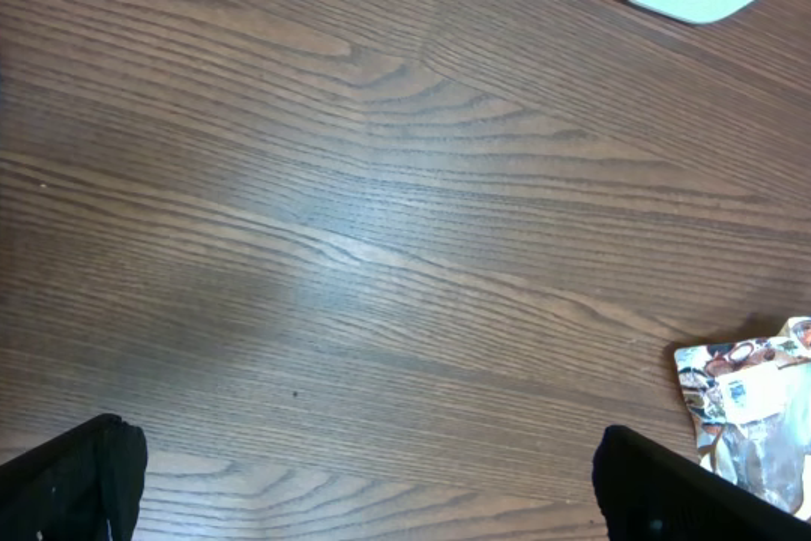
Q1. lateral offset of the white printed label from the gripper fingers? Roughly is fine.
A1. Right by 304 mm

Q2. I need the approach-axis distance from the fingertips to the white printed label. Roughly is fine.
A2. 229 mm

